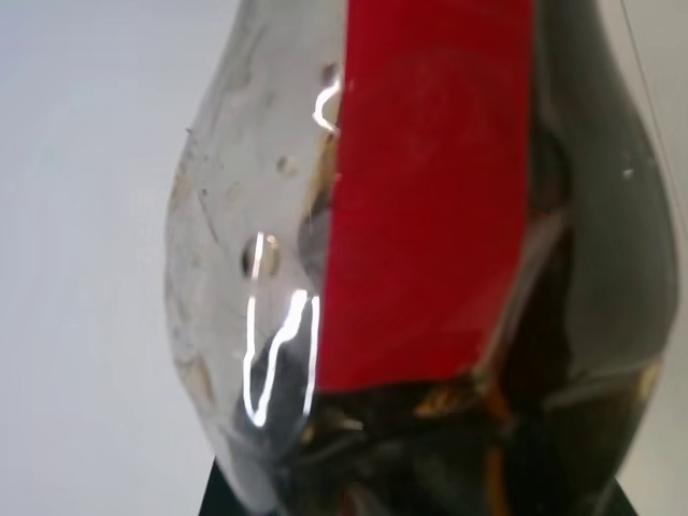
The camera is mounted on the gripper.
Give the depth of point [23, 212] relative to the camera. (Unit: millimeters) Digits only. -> 337
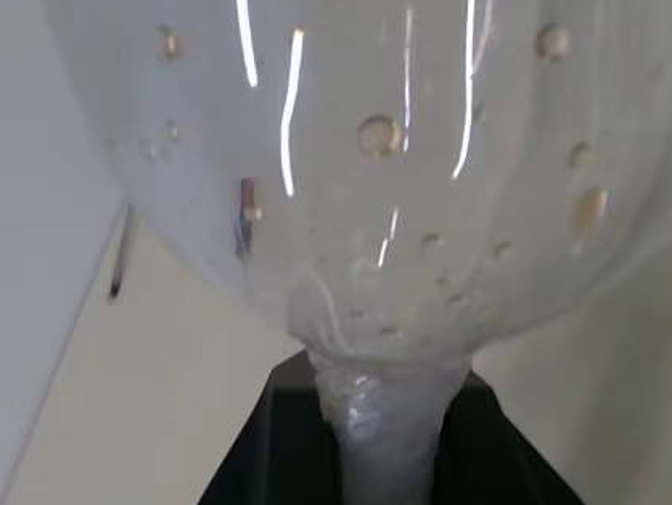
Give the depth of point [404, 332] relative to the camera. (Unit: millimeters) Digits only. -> 64
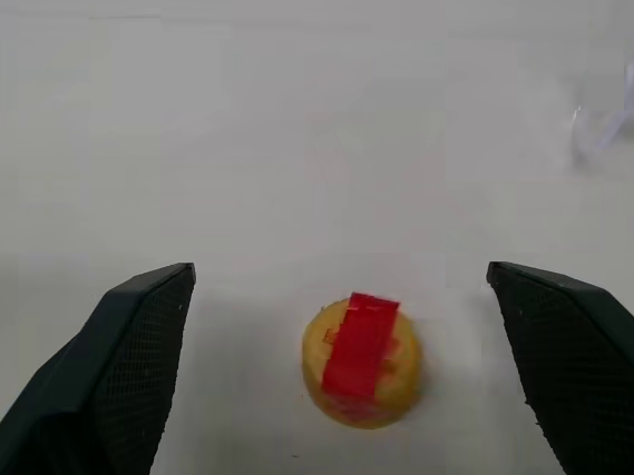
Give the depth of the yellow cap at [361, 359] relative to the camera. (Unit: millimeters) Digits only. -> 98
